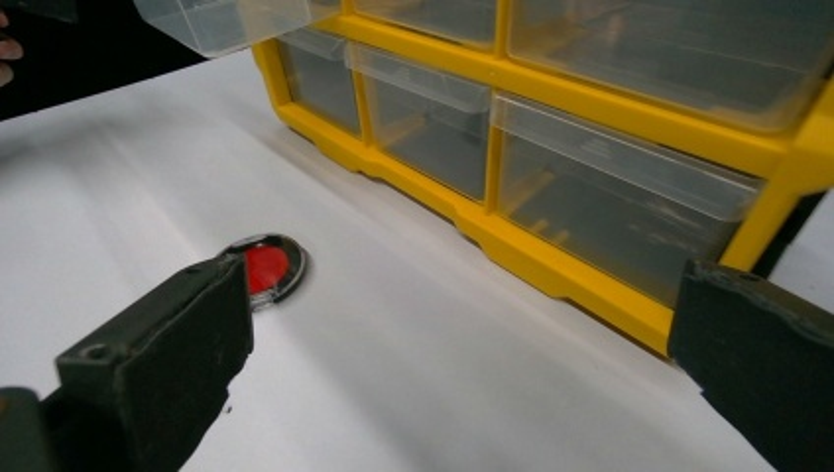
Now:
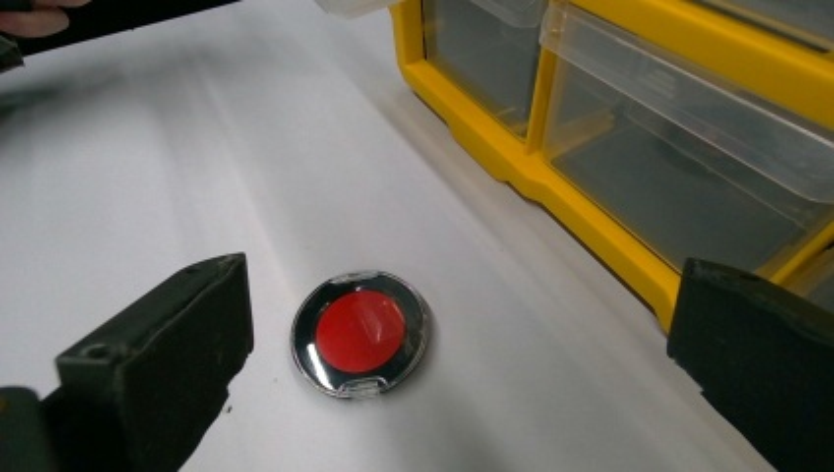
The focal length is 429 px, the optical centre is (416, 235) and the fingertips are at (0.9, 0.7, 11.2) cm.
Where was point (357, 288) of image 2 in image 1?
[253, 247]
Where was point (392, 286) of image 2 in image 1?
[279, 242]
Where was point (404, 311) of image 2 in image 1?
[288, 255]
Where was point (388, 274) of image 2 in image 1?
[274, 235]
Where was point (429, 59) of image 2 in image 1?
[296, 102]
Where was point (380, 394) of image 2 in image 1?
[274, 301]
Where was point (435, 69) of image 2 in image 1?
[302, 108]
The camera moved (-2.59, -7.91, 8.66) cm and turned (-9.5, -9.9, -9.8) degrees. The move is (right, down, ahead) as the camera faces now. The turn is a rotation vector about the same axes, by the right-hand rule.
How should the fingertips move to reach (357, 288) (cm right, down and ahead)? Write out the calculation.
Same point in image 1: (253, 247)
Lens distortion: small
Corrected for the turn = (253, 247) rotated by (9.5, 9.9, 9.8) degrees = (338, 156)
Parallax in y = 156 - 288 = -132 px
Pixels from centre = 156 - 235 = -79 px
Depth = (focal length * move down - pixels from centre * move ahead) / parallax = (429 * (-7.91) - (-79) * 8.66) / (-132) = (-3393.39 - (-684.14)) / (-132) = -2709.25 / (-132) = 20.5 cm
Right of the camera = (x - centre x) * depth / focal length = (357 - 416) * 20.5 / 429 = -2.8 cm
Down from the camera = (y - centre y) * depth / focal length = (288 - 235) * 20.5 / 429 = 2.5 cm
From the fingertips = (right, down, depth) - fingertips = (-2.8, 2.5, 20.5) - (0.9, 0.7, 11.2) = (-3.7, 1.8, 9.3) cm
Would the fingertips close on that exact spot? no
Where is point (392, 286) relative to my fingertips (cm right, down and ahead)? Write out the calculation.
Same point in image 1: (279, 242)
Lens distortion: small
Corrected for the turn = (279, 242) rotated by (9.5, 9.9, 9.8) degrees = (362, 155)
Parallax in y = 155 - 286 = -131 px
Pixels from centre = 155 - 235 = -80 px
Depth = (focal length * move down - pixels from centre * move ahead) / parallax = (429 * (-7.91) - (-80) * 8.66) / (-131) = (-3393.39 - (-692.8)) / (-131) = -2700.59 / (-131) = 20.6 cm
Right of the camera = (x - centre x) * depth / focal length = (392 - 416) * 20.6 / 429 = -1.2 cm
Down from the camera = (y - centre y) * depth / focal length = (286 - 235) * 20.6 / 429 = 2.4 cm
From the fingertips = (right, down, depth) - fingertips = (-1.2, 2.4, 20.6) - (0.9, 0.7, 11.2) = (-2.1, 1.7, 9.4) cm
Would the fingertips close on that exact spot? no
